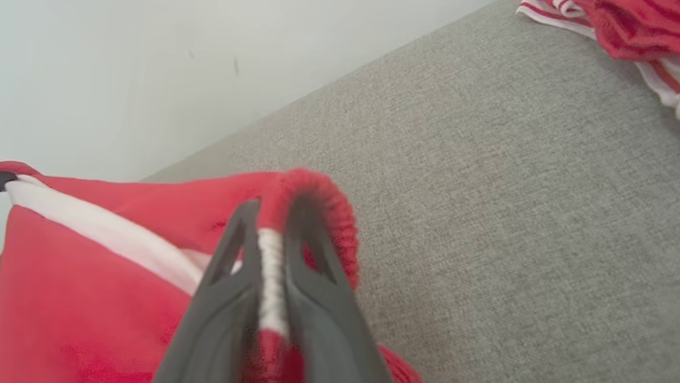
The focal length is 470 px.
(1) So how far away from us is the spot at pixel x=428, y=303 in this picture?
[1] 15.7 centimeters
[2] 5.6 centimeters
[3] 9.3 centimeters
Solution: 1
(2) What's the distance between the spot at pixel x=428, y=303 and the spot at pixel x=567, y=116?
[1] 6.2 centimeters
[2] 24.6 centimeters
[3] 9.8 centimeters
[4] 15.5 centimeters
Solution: 3
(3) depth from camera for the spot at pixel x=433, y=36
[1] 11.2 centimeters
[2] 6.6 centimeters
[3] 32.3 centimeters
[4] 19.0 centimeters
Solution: 3
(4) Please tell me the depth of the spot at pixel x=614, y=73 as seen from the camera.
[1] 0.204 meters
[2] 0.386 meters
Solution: 1
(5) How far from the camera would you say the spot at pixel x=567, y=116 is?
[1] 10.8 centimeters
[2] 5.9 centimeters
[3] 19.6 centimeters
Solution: 3
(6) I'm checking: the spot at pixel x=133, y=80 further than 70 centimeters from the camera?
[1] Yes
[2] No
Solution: 2
